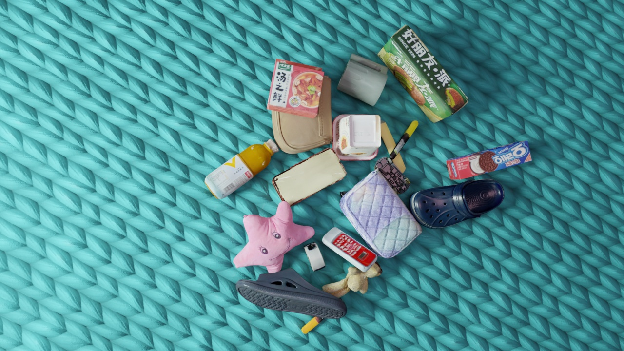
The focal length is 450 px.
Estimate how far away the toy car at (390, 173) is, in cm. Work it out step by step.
Opposite edges: (379, 159), (406, 190)
Physical span ≈ 10.5 cm
Span in pixels = √((406 − 379)² + (190 − 159)²) = 41 px
Depth = focal length × physical span / span in pixels = 450 × 10.5 / 41 = 115.2 cm
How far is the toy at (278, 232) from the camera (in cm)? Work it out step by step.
Opposite edges: (290, 207), (235, 266)
Physical span ≈ 19.0 cm
Span in pixels = √((290 − 235)² + (266 − 207)²) = 81 px
Depth = focal length × physical span / span in pixels = 450 × 19.0 / 81 = 105.6 cm
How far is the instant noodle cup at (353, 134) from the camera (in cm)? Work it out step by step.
Opposite edges: (332, 137), (381, 137)
Physical span ≈ 11.7 cm
Span in pixels = 381 − 332 = 49 px
Depth = focal length × physical span / span in pixels = 450 × 11.7 / 49 = 107.4 cm
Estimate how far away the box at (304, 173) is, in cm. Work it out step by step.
Opposite edges: (277, 193), (339, 160)
Physical span ≈ 17.1 cm
Span in pixels = √((339 − 277)² + (193 − 160)²) = 70 px
Depth = focal length × physical span / span in pixels = 450 × 17.1 / 70 = 109.9 cm
